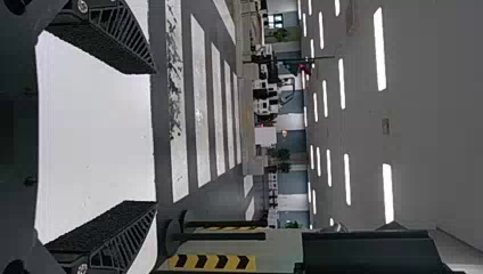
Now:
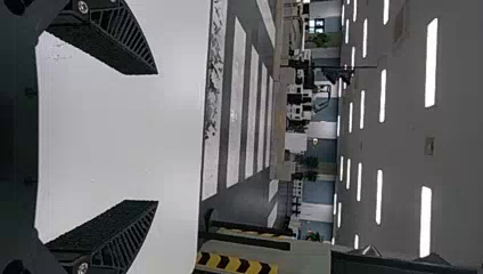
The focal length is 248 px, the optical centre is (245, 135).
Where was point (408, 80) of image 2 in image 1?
[362, 67]
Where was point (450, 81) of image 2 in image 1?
[397, 65]
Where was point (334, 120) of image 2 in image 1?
[301, 111]
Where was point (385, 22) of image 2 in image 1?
[337, 13]
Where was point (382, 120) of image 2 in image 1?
[343, 107]
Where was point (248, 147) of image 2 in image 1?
[218, 145]
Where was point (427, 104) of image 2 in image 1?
[380, 88]
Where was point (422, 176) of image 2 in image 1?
[382, 155]
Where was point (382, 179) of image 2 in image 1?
[348, 163]
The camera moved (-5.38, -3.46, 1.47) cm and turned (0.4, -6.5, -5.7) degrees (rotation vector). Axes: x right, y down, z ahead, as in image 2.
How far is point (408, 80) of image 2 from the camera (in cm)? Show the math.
Same point in image 1: (362, 67)
Lens distortion: small
Corrected for the turn = (362, 67) rotated by (-0.4, 6.5, 5.7) degrees = (405, 79)
Shift in x = 405 - 408 = -3 px, too small to triangulate
Depth ~ 441.9 cm
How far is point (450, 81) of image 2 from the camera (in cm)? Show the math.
Same point in image 1: (397, 65)
Lens distortion: small
Corrected for the turn = (397, 65) rotated by (-0.4, 6.5, 5.7) degrees = (445, 79)
Shift in x = 445 - 450 = -5 px, too small to triangulate
Depth ~ 304.8 cm
